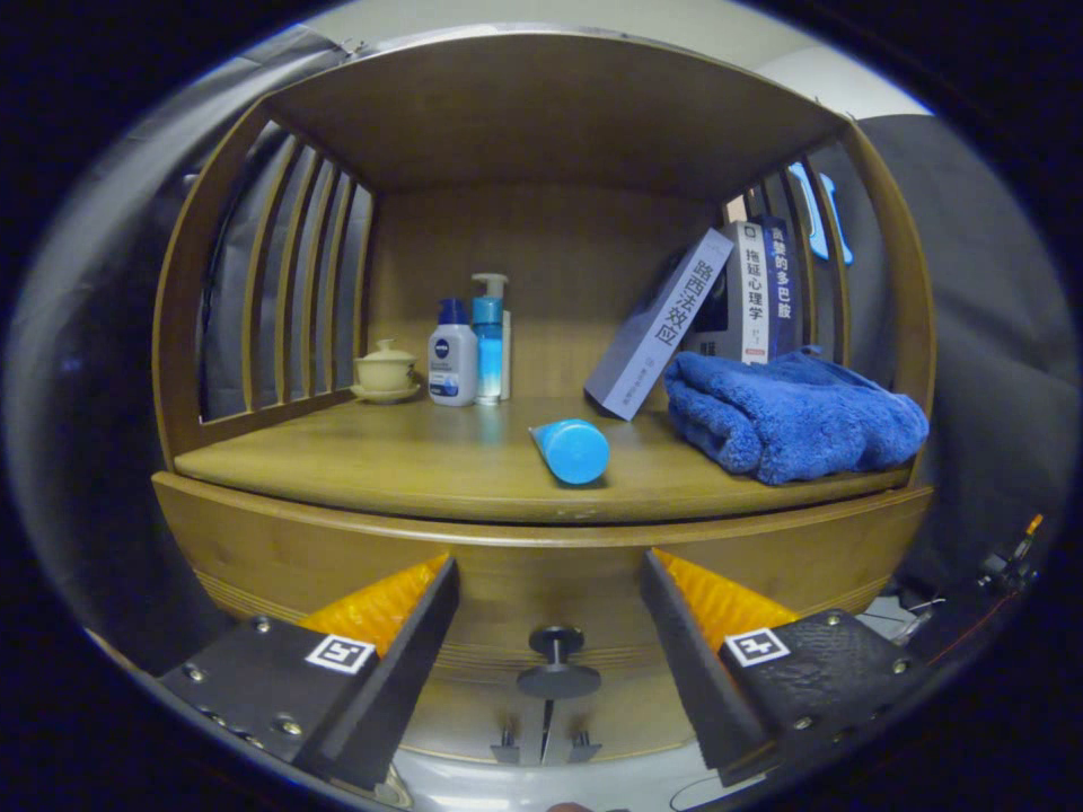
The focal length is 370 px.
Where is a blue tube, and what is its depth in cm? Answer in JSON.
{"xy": [571, 451], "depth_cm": 17.6}
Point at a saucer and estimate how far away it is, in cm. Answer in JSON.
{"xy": [387, 396], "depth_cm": 41.5}
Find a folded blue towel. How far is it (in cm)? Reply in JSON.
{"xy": [791, 417], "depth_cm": 17.1}
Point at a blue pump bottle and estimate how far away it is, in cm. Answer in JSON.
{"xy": [491, 340], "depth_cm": 43.1}
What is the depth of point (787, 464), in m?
0.168
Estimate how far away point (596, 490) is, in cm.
18.1
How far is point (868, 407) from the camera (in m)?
0.167
